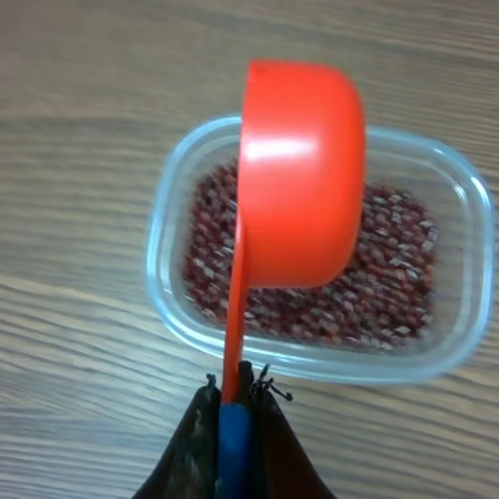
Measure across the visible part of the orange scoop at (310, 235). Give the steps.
Actual size ≈ 2.9 cm
Edge pixels: (236, 230), (355, 239)
Size in the image = √((355 - 236)² + (239 - 230)²) = 119 px
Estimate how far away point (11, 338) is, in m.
0.274
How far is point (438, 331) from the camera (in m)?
0.219
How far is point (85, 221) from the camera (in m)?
0.289
